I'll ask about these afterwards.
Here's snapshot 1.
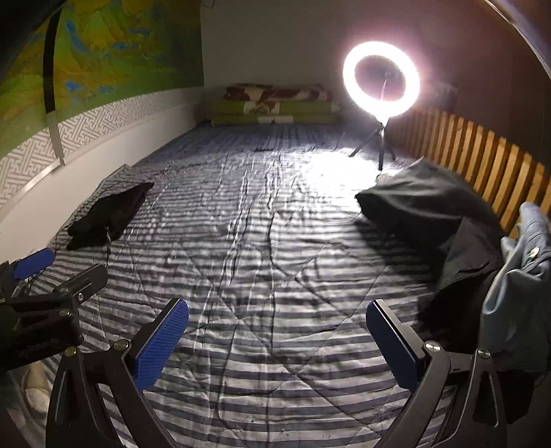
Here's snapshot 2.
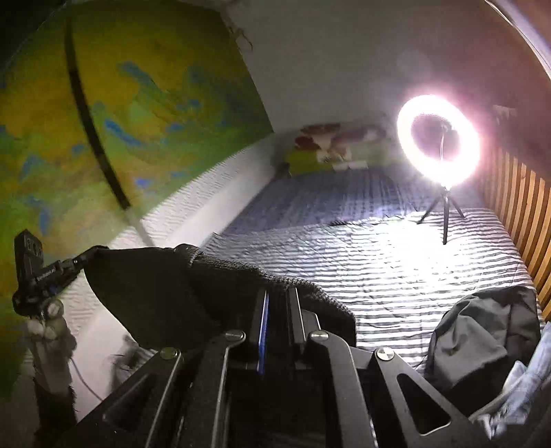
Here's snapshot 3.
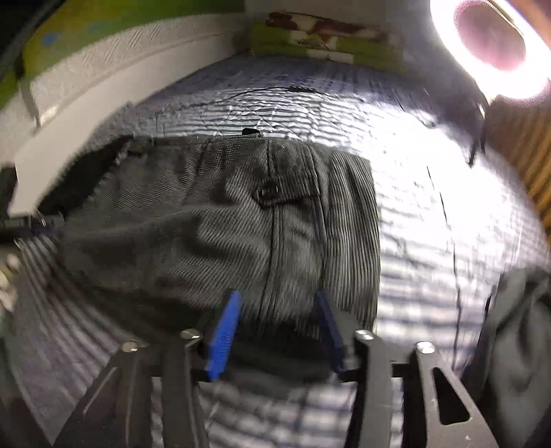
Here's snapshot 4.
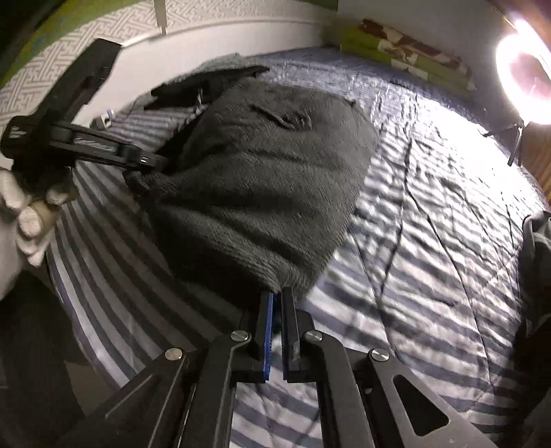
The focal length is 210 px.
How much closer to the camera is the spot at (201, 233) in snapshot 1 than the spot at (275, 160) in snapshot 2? 50.2 in.
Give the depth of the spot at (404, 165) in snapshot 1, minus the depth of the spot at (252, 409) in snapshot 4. 22.0 in.
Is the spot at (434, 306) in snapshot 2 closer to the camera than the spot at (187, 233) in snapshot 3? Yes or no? No.
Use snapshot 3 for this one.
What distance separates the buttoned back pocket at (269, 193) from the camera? Roughly 7.8 in.
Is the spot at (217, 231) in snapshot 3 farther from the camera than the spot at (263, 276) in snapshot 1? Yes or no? No.
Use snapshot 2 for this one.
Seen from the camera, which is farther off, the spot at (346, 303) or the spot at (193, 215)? The spot at (193, 215).
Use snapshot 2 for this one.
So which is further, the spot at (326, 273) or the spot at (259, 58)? The spot at (259, 58).
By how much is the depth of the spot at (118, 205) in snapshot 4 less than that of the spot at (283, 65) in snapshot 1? 39.6 in.
